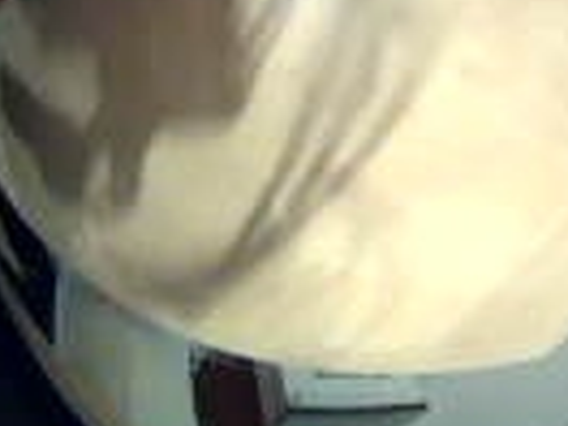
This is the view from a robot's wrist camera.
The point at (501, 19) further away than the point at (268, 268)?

No.

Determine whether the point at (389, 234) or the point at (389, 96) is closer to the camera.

point at (389, 96)

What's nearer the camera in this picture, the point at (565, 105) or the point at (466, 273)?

point at (565, 105)

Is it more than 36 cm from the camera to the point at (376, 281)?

No.

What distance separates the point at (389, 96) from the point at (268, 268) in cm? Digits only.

8.7

